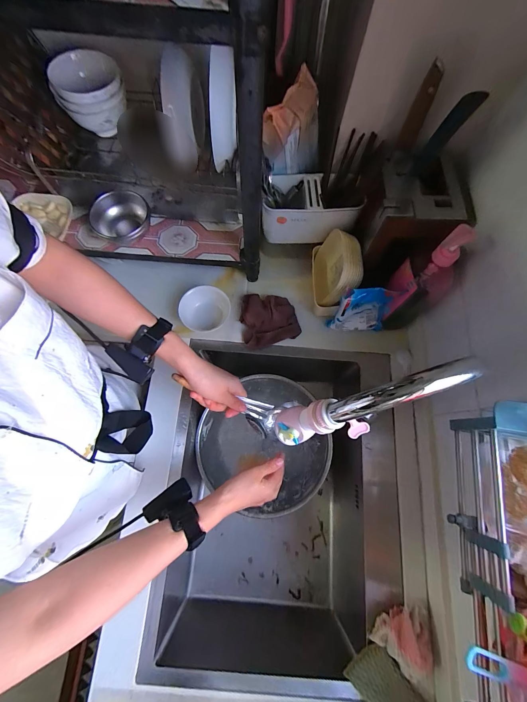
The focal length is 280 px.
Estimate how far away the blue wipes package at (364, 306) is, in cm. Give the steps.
Opposite edges: (327, 324), (410, 289)
True span ≈ 18.7 cm
Span in pixels = √((410 - 327)² + (324 - 289)²) = 90 px
Depth = focal length × true span / span in pixels = 280 × 18.7 / 90 = 58.2 cm
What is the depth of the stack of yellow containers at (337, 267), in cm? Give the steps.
Opposite edges: (334, 229), (334, 314)
True span ≈ 18.5 cm
Span in pixels = 314 - 229 = 85 px
Depth = focal length × true span / span in pixels = 280 × 18.5 / 85 = 60.9 cm
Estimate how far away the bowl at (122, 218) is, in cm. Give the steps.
Opposite edges: (88, 215), (149, 215)
True span ≈ 12.9 cm
Span in pixels = 149 - 88 = 61 px
Depth = focal length × true span / span in pixels = 280 × 12.9 / 61 = 59.2 cm
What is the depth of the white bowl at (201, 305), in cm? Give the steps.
Opposite edges: (177, 308), (230, 308)
True span ≈ 11.8 cm
Span in pixels = 230 - 177 = 53 px
Depth = focal length × true span / span in pixels = 280 × 11.8 / 53 = 62.3 cm
